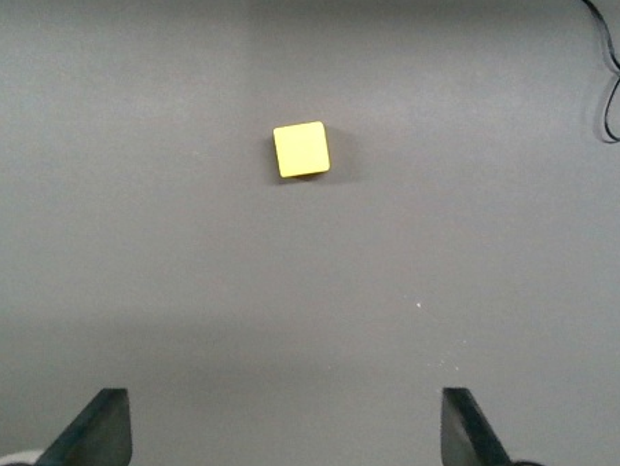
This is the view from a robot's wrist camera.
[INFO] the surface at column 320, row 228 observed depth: 23.4 inches
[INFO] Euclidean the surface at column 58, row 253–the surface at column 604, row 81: 25.0 inches
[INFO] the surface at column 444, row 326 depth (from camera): 23.6 inches
